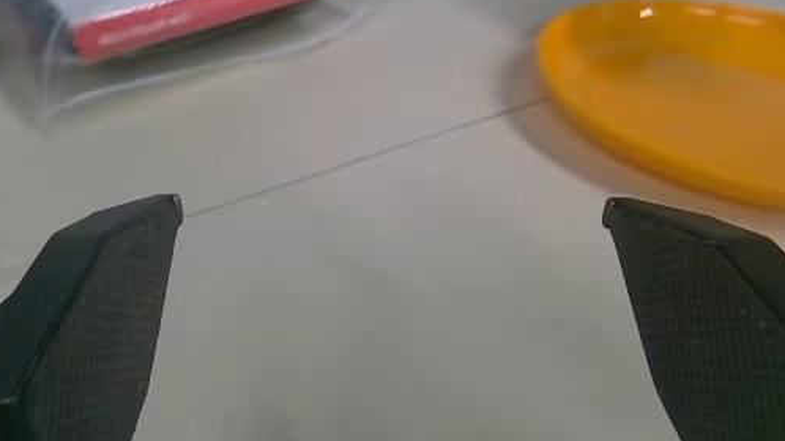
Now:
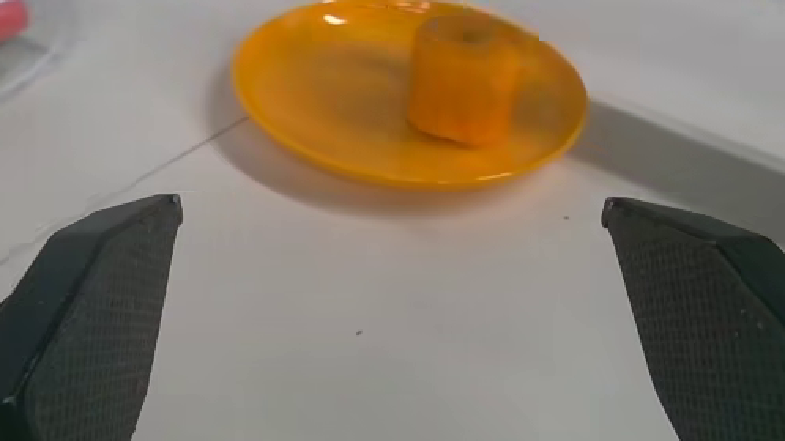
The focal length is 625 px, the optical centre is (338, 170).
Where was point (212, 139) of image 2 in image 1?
[503, 114]
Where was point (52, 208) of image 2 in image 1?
[348, 145]
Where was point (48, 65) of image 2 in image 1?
[349, 28]
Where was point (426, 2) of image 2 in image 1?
[756, 14]
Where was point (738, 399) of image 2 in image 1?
on the gripper
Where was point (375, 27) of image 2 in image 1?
[690, 34]
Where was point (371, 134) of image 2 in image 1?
[684, 135]
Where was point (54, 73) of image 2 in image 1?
[355, 35]
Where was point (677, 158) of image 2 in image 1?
out of view
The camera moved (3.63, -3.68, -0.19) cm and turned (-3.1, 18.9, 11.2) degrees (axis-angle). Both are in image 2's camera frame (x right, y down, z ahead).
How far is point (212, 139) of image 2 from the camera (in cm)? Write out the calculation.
In image 1: (503, 114)
Lens distortion: small
Corrected for the turn = (503, 114) rotated by (3.1, -18.9, -11.2) degrees = (278, 71)
Disparity in y = 71 - 139 = -68 px
Pixels from centre = 71 - 170 = -99 px
Depth = (focal length * move down - pixels from centre * move ahead) / disparity = (625 * (-3.68) - (-99) * (-0.19)) / (-68) = (-2300 - 18.81) / (-68) = -2318.81 / (-68) = 34.1 cm
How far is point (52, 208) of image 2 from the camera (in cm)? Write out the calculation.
In image 1: (348, 145)
Lens distortion: small
Corrected for the turn = (348, 145) rotated by (3.1, -18.9, -11.2) degrees = (127, 128)
Disparity in y = 128 - 208 = -80 px
Pixels from centre = 128 - 170 = -42 px
Depth = (focal length * move down - pixels from centre * move ahead) / disparity = (625 * (-3.68) - (-42) * (-0.19)) / (-80) = (-2300 - 7.98) / (-80) = -2307.98 / (-80) = 28.8 cm
